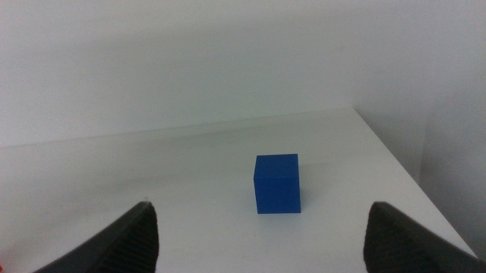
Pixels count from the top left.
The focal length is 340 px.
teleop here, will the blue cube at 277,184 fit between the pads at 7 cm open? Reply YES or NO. YES.
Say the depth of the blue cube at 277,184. About 37.0 cm.
